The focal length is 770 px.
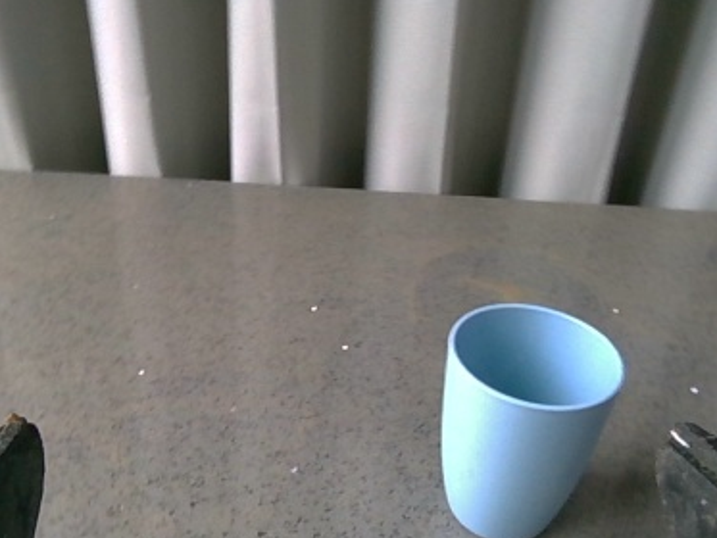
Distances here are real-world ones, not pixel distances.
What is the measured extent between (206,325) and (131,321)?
0.053m

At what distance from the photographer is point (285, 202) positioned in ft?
2.345

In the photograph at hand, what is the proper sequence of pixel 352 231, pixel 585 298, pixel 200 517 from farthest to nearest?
pixel 352 231
pixel 585 298
pixel 200 517

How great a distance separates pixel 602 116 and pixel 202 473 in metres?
0.477

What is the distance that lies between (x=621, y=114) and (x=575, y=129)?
0.041m

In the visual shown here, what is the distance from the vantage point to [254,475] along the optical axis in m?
0.413

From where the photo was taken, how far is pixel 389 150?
28.44 inches

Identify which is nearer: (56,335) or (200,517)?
(200,517)

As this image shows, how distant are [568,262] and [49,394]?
41.6 centimetres

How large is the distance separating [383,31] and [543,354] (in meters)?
0.372

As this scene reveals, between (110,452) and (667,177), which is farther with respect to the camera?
(667,177)

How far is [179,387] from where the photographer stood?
1.546 ft

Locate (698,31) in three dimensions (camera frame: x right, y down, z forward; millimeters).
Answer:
(281, -197, 672)

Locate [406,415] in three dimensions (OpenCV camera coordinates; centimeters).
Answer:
(2.8, 8.9, 46.6)

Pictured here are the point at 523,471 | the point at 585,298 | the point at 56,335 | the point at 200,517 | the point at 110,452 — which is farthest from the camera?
the point at 585,298

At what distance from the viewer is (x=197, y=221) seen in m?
0.669

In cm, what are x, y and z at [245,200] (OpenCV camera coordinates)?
(-10.7, -6.4, 71.4)

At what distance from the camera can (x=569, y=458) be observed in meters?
0.350

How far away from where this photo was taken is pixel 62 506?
0.382m

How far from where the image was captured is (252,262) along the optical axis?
2.011 feet

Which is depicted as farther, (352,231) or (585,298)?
(352,231)

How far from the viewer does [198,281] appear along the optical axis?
581 millimetres

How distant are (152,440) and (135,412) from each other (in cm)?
2.8
